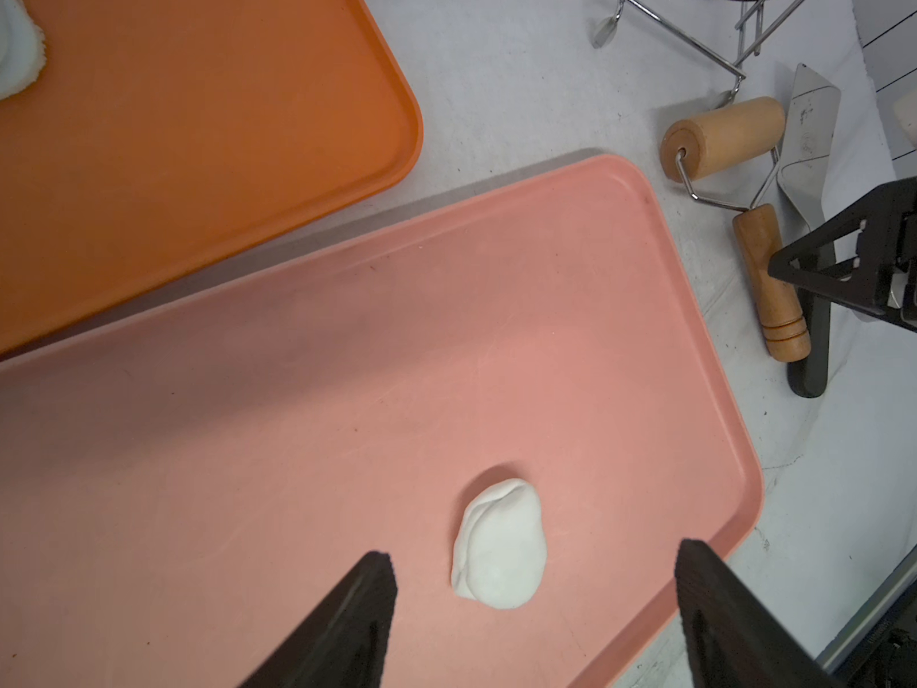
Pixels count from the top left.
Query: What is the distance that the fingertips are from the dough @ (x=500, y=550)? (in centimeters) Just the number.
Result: 12.1
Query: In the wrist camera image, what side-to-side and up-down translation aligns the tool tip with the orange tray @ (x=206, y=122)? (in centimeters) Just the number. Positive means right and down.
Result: [-14.0, -9.3]
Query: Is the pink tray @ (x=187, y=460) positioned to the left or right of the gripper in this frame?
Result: left
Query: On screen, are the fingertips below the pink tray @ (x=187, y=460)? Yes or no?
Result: Yes
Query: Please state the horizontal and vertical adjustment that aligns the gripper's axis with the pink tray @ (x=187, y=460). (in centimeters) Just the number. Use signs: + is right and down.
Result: [-14.0, +3.0]
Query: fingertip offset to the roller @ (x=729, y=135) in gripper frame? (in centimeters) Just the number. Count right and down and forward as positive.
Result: [+15.4, -8.8, +23.4]
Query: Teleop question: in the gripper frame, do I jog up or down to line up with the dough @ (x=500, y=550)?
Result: down
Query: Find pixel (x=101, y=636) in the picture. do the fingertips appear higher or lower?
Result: Higher
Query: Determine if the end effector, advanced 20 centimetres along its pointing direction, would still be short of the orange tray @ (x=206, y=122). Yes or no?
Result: No
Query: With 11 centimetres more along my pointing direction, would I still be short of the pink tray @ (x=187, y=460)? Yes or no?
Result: No
